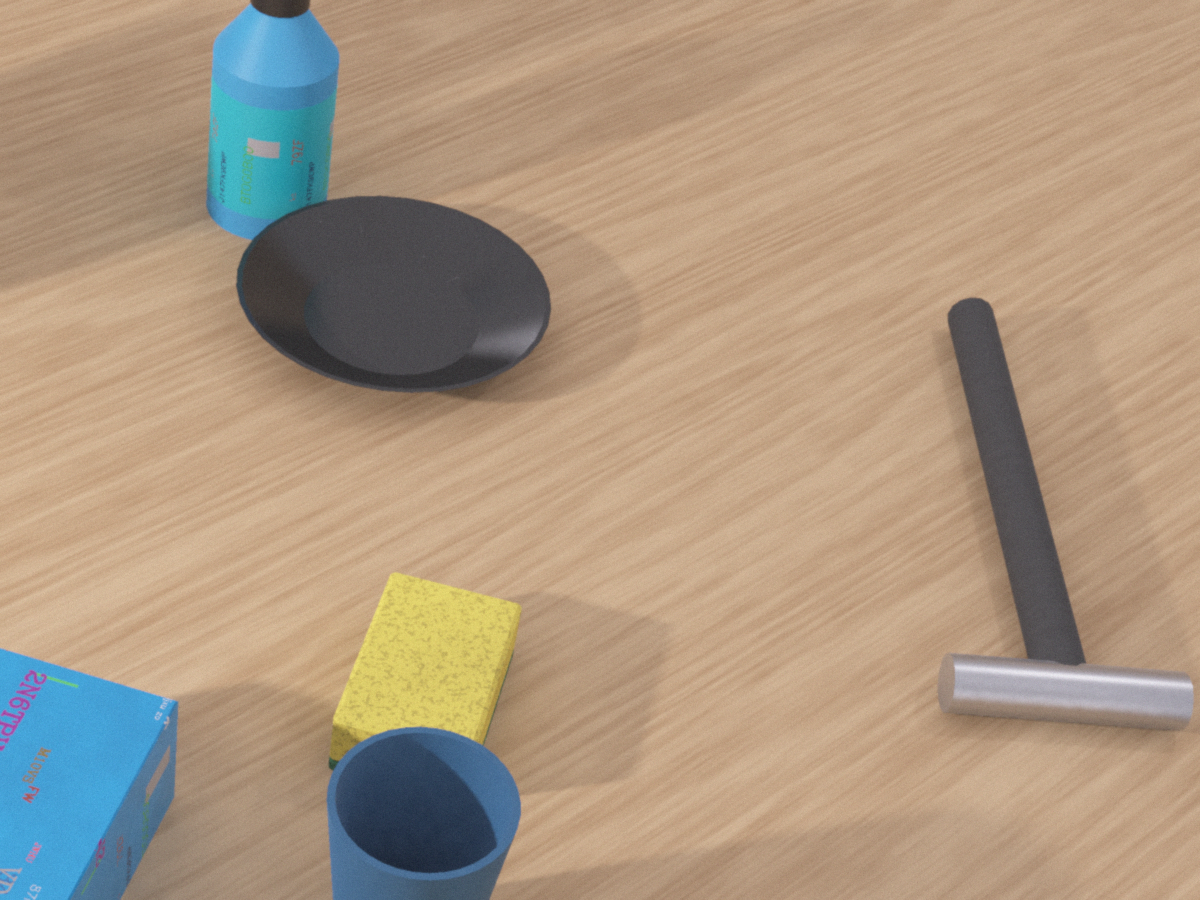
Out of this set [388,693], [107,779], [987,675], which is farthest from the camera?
[987,675]

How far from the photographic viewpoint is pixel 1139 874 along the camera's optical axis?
95.6 centimetres

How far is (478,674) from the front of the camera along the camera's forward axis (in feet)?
3.079

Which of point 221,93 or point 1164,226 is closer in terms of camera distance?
point 221,93

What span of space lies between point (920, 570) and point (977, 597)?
3.0cm

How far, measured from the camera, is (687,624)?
3.363 feet

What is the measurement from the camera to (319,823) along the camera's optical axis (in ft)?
2.984

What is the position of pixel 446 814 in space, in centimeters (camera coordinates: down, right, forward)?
(13.8, -5.8, 85.2)

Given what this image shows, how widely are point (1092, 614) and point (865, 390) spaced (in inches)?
6.95

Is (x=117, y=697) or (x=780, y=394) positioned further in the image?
(x=780, y=394)

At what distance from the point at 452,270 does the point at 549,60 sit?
233 mm

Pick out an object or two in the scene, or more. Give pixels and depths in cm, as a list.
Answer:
- hammer [1036,577]: 104.9 cm
- sponge [427,664]: 93.8 cm

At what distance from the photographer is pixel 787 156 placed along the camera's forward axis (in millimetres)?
1324

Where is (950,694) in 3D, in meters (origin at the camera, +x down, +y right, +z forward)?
(0.108, 0.155, 0.996)

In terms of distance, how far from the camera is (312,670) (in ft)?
3.182

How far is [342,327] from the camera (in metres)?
1.138

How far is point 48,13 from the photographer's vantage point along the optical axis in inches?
51.81

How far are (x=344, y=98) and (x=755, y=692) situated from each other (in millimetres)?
481
